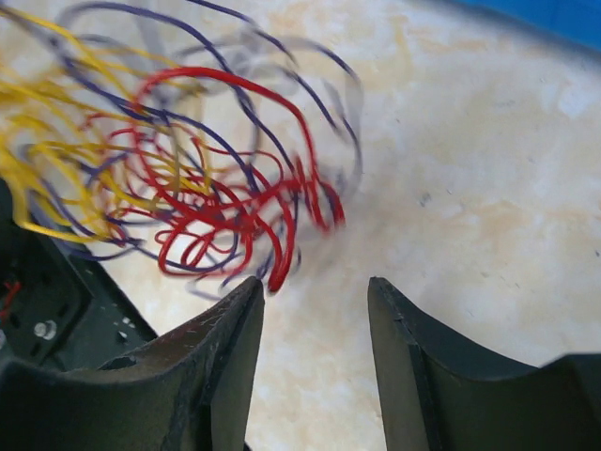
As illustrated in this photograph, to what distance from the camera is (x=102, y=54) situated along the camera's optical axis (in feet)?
1.202

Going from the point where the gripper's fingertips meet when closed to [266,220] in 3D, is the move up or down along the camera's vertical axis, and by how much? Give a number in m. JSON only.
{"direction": "up", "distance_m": 0.025}

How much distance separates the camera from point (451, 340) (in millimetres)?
85

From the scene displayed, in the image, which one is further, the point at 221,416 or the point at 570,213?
the point at 570,213

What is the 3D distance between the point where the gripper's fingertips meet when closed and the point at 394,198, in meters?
0.091

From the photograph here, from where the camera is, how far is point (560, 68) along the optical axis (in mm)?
195

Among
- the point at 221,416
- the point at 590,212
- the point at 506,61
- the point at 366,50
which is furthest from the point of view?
the point at 366,50

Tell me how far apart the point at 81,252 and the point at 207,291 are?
0.121 m

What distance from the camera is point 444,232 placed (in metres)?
0.203

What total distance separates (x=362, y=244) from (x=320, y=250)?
0.081 ft

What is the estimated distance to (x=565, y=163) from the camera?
185 mm

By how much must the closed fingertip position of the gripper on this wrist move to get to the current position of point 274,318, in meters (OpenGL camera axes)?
(-0.021, -0.032, -0.086)

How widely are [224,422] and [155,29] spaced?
341mm

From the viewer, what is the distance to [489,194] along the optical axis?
7.76 inches

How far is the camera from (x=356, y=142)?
23.7 centimetres

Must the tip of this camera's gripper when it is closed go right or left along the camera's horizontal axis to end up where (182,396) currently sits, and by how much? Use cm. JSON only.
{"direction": "left", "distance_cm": 2.5}

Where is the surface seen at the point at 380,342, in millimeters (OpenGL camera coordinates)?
(24, -34, -118)

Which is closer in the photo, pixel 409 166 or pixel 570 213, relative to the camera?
pixel 570 213

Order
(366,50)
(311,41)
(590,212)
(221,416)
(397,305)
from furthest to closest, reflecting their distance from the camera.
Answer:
(311,41) → (366,50) → (590,212) → (397,305) → (221,416)

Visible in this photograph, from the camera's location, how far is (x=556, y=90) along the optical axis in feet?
0.635

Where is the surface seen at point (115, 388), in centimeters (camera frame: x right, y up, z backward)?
(-1.9, -1.7, -4.4)

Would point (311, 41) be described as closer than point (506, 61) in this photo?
No

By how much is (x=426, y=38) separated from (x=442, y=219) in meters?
0.109

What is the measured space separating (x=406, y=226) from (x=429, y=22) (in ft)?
0.405

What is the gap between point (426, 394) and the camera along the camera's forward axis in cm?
6.9

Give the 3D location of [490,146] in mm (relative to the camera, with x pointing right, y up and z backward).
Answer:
(98, 41, -202)

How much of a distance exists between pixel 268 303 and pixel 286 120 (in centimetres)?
11.6
